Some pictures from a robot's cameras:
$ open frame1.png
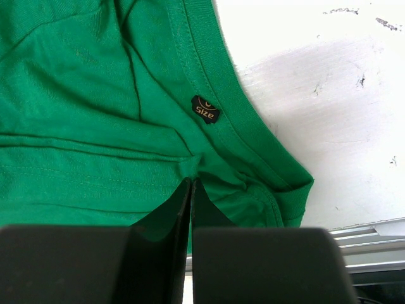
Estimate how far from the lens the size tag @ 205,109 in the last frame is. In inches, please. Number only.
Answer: 5.5
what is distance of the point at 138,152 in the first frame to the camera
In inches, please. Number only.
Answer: 6.2
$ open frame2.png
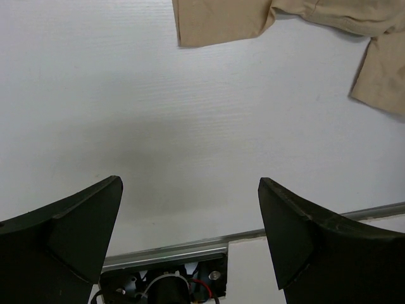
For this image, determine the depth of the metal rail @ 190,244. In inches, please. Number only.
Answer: 15.1
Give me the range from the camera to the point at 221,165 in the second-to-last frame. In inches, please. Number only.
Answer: 6.0
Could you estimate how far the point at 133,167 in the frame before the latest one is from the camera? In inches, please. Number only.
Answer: 6.3
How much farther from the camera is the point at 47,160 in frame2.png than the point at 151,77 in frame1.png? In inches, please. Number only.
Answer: 6.2
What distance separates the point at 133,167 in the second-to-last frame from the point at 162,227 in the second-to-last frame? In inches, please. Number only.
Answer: 3.6
